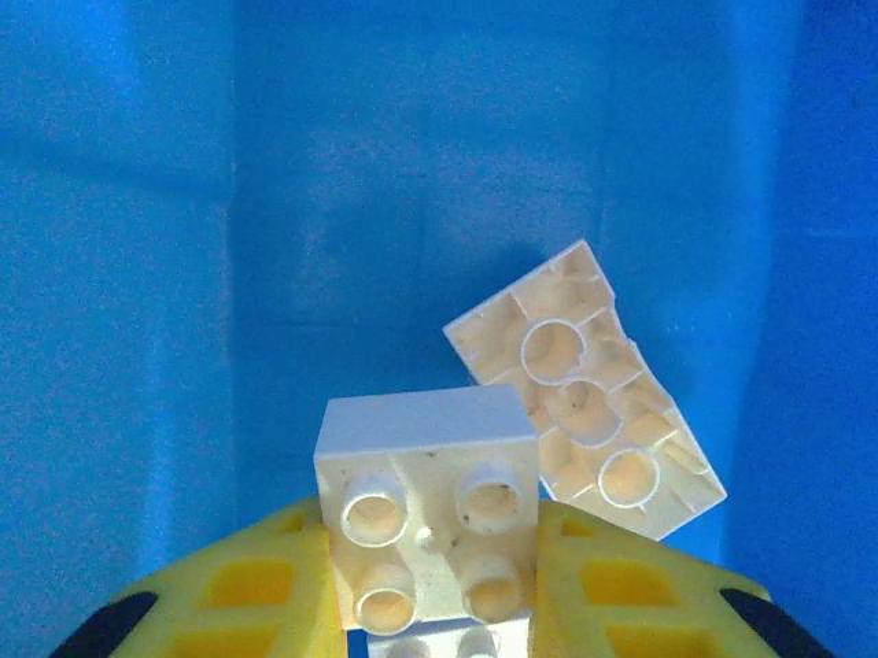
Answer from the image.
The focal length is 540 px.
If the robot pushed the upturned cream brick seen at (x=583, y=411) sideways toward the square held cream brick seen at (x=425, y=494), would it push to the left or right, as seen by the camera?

Left.

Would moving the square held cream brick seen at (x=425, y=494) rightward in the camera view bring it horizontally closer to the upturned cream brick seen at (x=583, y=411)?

Yes.

